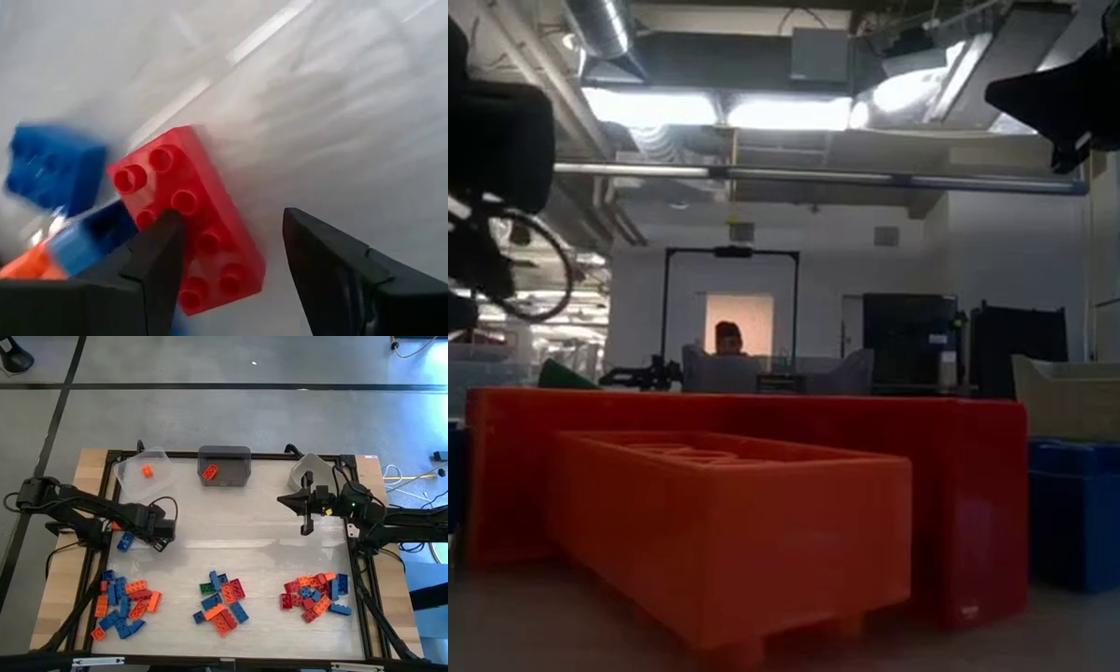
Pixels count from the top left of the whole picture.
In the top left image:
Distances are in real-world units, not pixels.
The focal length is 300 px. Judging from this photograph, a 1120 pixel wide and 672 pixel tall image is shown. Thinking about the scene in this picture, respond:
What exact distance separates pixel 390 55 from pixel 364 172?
3.7cm

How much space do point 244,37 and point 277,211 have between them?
0.063 metres

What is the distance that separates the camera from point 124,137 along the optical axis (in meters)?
0.120

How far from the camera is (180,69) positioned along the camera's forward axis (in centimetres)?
11.0

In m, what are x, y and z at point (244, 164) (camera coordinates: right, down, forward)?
(0.007, -0.001, 0.113)

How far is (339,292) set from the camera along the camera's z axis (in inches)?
2.73

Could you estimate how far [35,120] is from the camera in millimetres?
126

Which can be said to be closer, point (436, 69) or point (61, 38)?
point (436, 69)

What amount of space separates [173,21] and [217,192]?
0.063m

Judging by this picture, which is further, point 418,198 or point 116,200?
point 116,200

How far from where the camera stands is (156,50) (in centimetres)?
11.1

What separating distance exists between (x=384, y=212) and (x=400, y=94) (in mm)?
39

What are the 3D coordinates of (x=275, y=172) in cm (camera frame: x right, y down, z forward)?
(1.8, 0.2, 11.1)

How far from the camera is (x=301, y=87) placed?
0.104m

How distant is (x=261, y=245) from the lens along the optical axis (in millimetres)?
117

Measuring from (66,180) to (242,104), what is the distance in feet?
0.234

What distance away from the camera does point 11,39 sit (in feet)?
0.396

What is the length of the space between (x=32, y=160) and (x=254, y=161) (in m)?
0.085

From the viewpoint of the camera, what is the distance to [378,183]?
105 millimetres

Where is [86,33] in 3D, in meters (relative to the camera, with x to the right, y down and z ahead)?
(-0.054, -0.053, 0.115)
